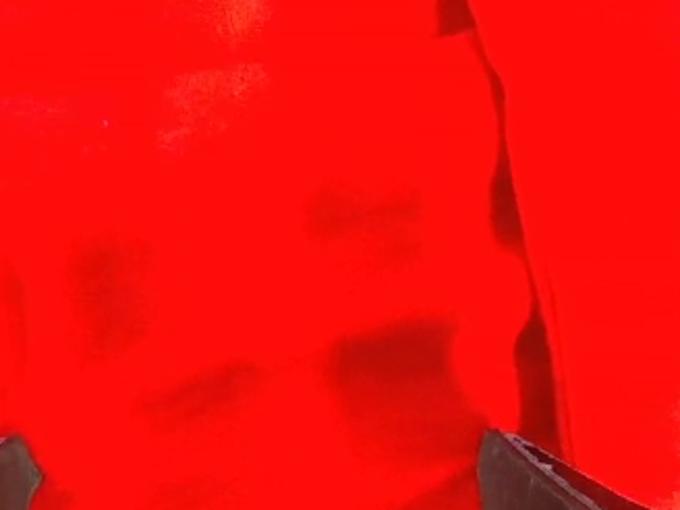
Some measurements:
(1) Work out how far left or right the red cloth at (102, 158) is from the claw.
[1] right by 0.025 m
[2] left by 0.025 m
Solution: [2]
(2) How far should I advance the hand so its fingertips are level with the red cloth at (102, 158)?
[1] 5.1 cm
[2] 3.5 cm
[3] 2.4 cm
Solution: [2]
